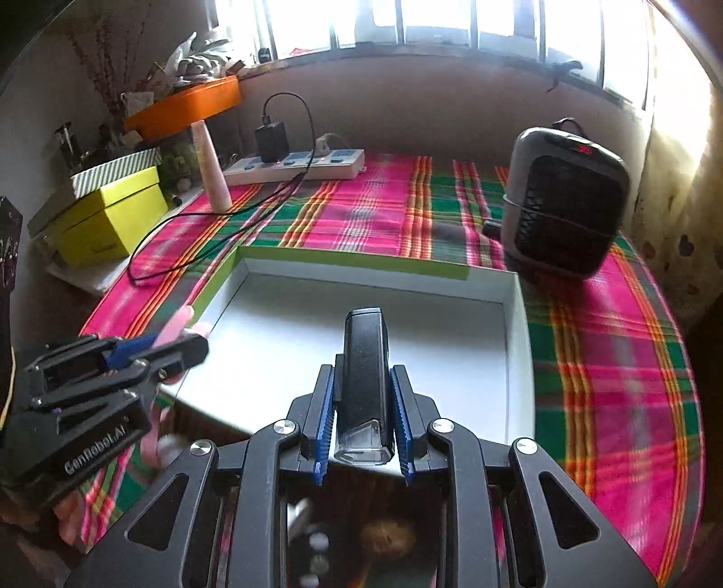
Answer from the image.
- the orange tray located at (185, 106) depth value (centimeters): 34.5
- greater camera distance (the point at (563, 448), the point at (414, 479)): point at (563, 448)
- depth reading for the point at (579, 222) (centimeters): 17.5
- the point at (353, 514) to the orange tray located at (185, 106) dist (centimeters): 62.4
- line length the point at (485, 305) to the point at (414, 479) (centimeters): 17.5
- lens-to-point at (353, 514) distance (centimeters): 12.4
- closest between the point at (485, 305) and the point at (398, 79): point at (485, 305)
